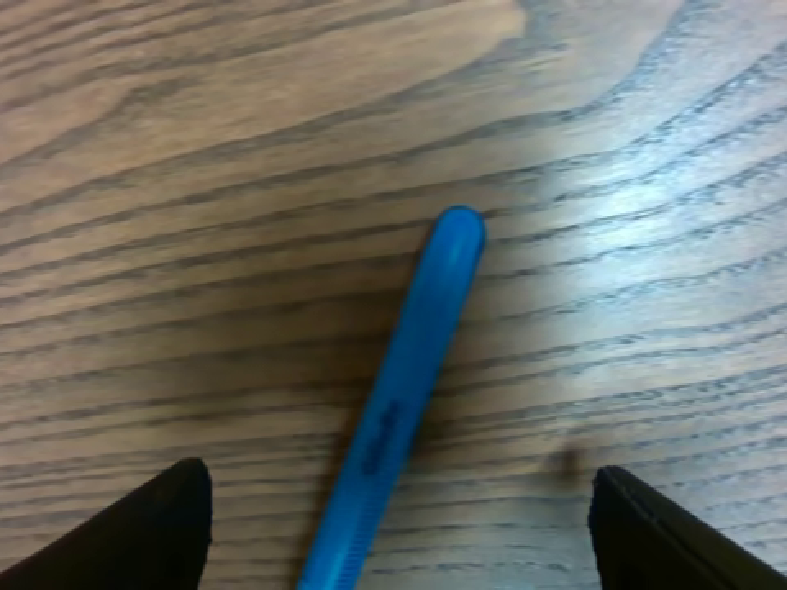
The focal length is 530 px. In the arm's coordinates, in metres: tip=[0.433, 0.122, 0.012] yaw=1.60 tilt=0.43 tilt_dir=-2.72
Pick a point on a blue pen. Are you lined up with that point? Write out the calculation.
Blue pen: at (412, 377)
Spot straight below the gripper: (407, 469)
Gap right in the image ≈ 0.001 m
Gap up in the image ≈ 0.019 m
Image right, in the arm's axes = (cos(yaw), sin(yaw)) = (cos(1.60), sin(1.60)) = (-0.029, 1.000)
Image up, in the arm's axes = (-sin(yaw), cos(yaw)) = (-1.000, -0.029)
Move = gap right · image right + gap up · image up = 0.001 · (-0.029, 1.000) + 0.019 · (-1.000, -0.029) = (-0.019, 0.000) m
Goal = tip + move = (0.433, 0.122) + (-0.019, 0.000) = (0.414, 0.122) m
Distance to move = √((-0.019)² + 0.000²) = 0.019 m
Lined up (within 0.02 m)? 0.019 < 0.02, so yes
